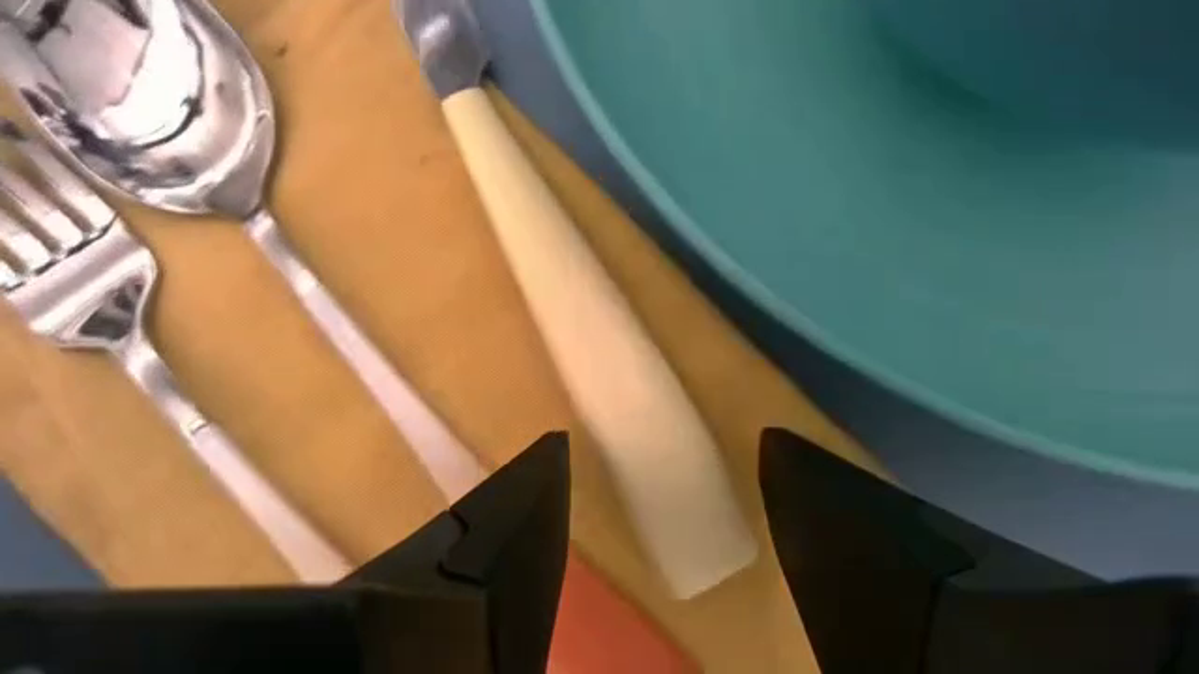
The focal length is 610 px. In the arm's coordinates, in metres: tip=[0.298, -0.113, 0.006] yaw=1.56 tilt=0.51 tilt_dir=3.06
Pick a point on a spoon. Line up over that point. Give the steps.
Spoon: at (152, 113)
Where the gripper would land: (660, 449)
Error right in the picture ~ -0.098 m
Error up in the picture ~ 0.065 m
Picture right, in the arm's axes = (cos(yaw), sin(yaw)) = (cos(1.56), sin(1.56)) = (0.011, 1.000)
Picture up, in the arm's axes = (-sin(yaw), cos(yaw)) = (-1.000, 0.011)
Move = error right * picture right + error up * picture up = -0.098 * (0.011, 1.000) + 0.065 * (-1.000, 0.011) = (-0.066, -0.097) m
New position = tip + move = (0.298, -0.113) + (-0.066, -0.097) = (0.232, -0.210) m
Distance to move = sqrt((-0.066)**2 + (-0.097)**2) = 0.117 m
Lined up to begin with (within 0.02 m)? 0.117 >= 0.02, so no
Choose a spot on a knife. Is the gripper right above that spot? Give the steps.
Knife: at (591, 422)
Where the gripper would land: (660, 449)
Error right in the picture ~ -0.012 m
Error up in the picture ~ 0.005 m
Picture right, in the arm's axes = (cos(yaw), sin(yaw)) = (cos(1.56), sin(1.56)) = (0.011, 1.000)
Picture up, in the arm's axes = (-sin(yaw), cos(yaw)) = (-1.000, 0.011)
Move = error right * picture right + error up * picture up = -0.012 * (0.011, 1.000) + 0.005 * (-1.000, 0.011) = (-0.005, -0.012) m
New position = tip + move = (0.298, -0.113) + (-0.005, -0.012) = (0.293, -0.125) m
Distance to move = sqrt((-0.005)**2 + (-0.012)**2) = 0.013 m
Lined up (within 0.02 m)? 0.013 < 0.02, so yes
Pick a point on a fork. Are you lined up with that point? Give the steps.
Fork: at (85, 302)
Where the gripper would land: (660, 449)
Error right in the picture ~ -0.109 m
Error up in the picture ~ 0.028 m
Picture right, in the arm's axes = (cos(yaw), sin(yaw)) = (cos(1.56), sin(1.56)) = (0.011, 1.000)
Picture up, in the arm's axes = (-sin(yaw), cos(yaw)) = (-1.000, 0.011)
Move = error right * picture right + error up * picture up = -0.109 * (0.011, 1.000) + 0.028 * (-1.000, 0.011) = (-0.029, -0.109) m
New position = tip + move = (0.298, -0.113) + (-0.029, -0.109) = (0.269, -0.222) m
Distance to move = sqrt((-0.029)**2 + (-0.109)**2) = 0.113 m
Lined up (within 0.02 m)? 0.113 >= 0.02, so no
